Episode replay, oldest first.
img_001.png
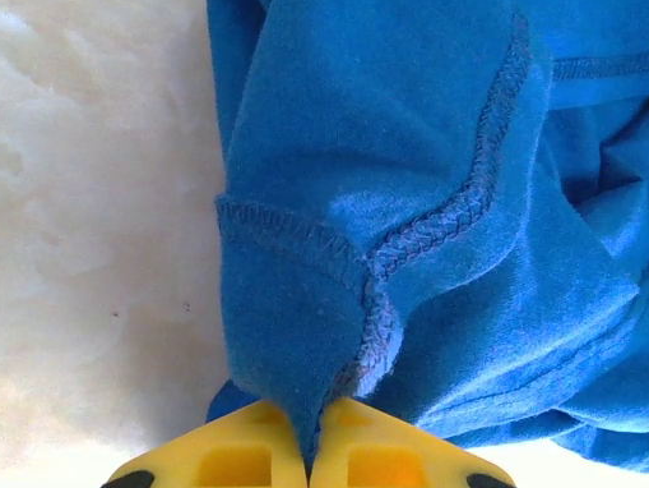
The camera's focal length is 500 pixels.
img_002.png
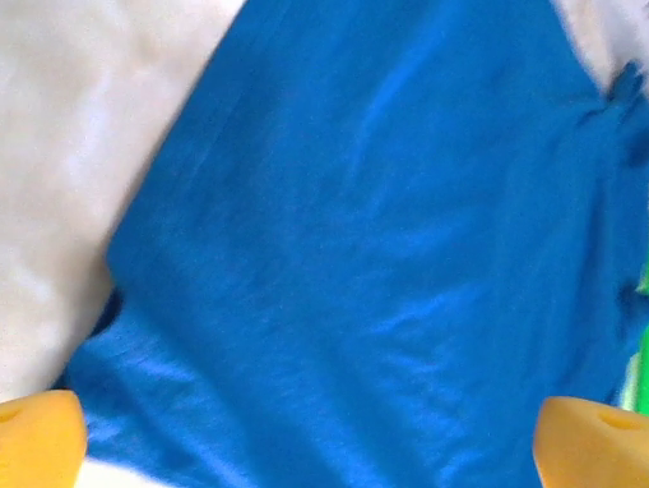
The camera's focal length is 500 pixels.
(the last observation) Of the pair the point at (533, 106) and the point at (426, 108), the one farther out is the point at (533, 106).
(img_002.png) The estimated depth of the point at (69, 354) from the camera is 16.9 cm.
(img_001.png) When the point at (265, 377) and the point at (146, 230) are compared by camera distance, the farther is the point at (146, 230).
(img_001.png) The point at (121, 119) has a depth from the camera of 14.6 cm.
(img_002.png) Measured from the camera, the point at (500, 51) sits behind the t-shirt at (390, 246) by 8.8 cm.
